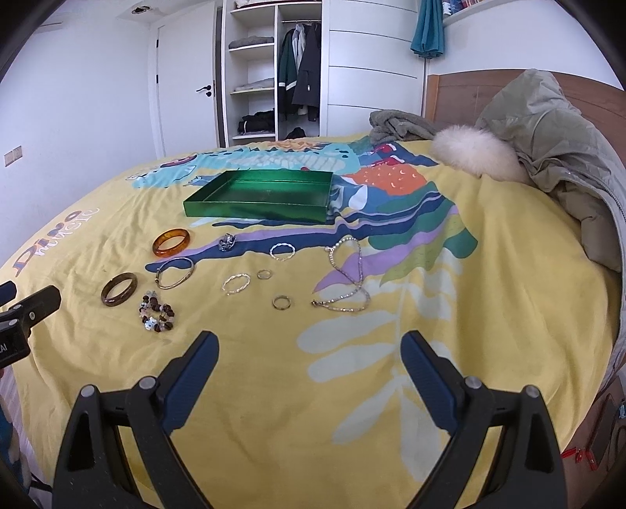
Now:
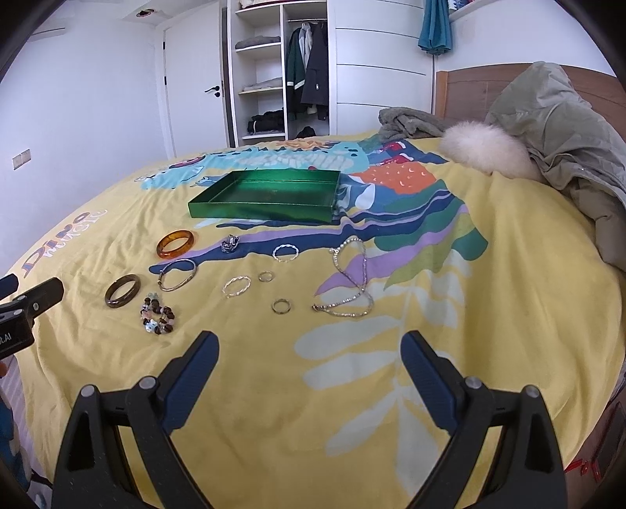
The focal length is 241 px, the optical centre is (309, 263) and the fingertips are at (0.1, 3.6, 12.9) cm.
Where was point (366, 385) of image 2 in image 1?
[368, 376]
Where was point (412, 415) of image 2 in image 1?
[413, 403]
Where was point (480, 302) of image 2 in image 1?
[471, 298]
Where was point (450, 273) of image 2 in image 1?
[443, 270]
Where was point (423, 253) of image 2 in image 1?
[416, 252]
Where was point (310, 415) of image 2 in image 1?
[316, 406]
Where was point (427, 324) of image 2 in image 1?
[422, 318]
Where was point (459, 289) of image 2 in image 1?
[451, 285]
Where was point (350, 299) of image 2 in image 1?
[348, 295]
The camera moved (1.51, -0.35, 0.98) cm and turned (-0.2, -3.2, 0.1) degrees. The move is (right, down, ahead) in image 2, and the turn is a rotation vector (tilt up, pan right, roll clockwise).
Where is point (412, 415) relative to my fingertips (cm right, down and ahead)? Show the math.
Same point in image 1: (413, 403)
Lens distortion: significant, but it mostly cancels in the depth
With the camera's turn undone = (413, 403) rotated by (0.2, 3.2, -0.1) degrees = (429, 405)
Parallax in x = 429 - 412 = 17 px
Pixels from centre = 429 - 309 = 120 px
Depth = (focal length * move right - pixels from centre * move ahead) / parallax = (241 * 1.51 - 120 * 0.98) / 17 = (363.91 - 117.6) / 17 = 246.31 / 17 = 14.5 cm
Right of the camera: about 7.9 cm
Down from the camera: about 11.6 cm
Offset = (right, down, depth) - fingertips = (7.9, 11.6, 14.5) - (0.1, 3.6, 12.9) = (7.8, 8.0, 1.6) cm
Would the fingertips close on that exact spot? no
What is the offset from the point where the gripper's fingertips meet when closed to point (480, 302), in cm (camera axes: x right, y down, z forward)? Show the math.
Same point in image 1: (471, 298)
Lens distortion: too large to triangulate
Estimated depth: about 19.9 cm
Right of the camera: about 17.5 cm
Down from the camera: about 4.0 cm
Offset = (right, down, depth) - fingertips = (17.5, 4.0, 19.9) - (0.1, 3.6, 12.9) = (17.4, 0.4, 7.0) cm
Would the fingertips close on that exact spot? no
